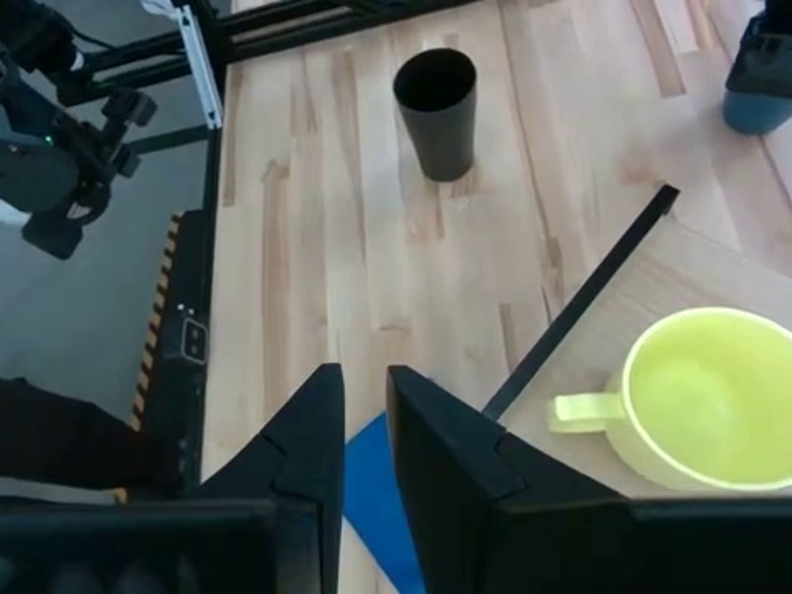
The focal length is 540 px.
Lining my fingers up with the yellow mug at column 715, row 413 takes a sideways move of 21.8 cm to the right.
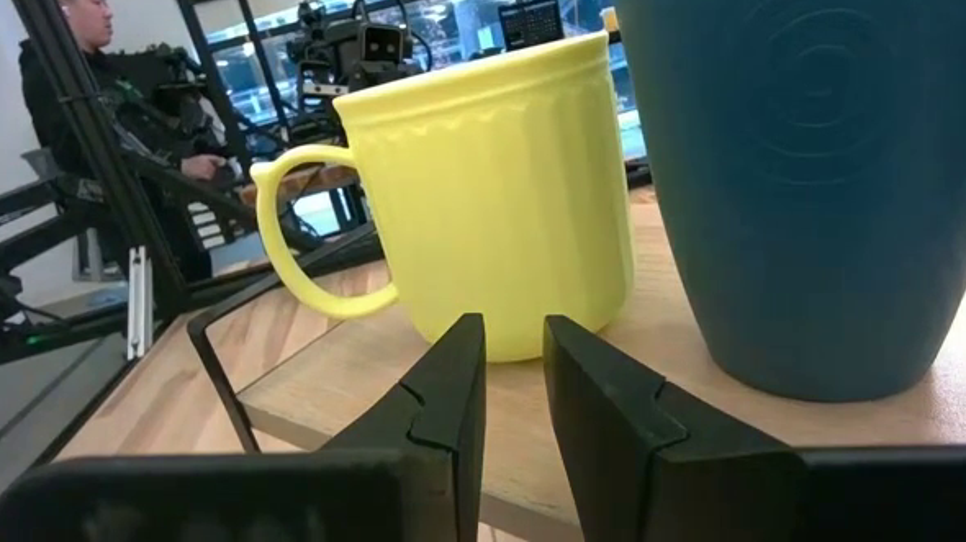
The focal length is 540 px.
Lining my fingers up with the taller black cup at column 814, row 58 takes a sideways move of 4.6 cm to the right.
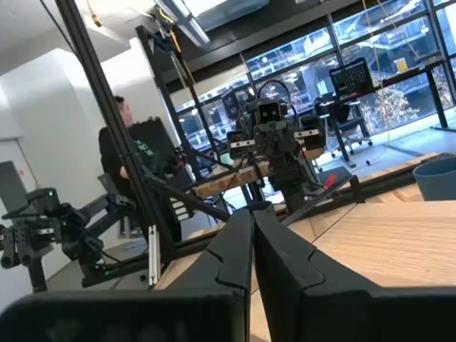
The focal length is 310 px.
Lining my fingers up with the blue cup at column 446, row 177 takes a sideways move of 30.0 cm to the right.
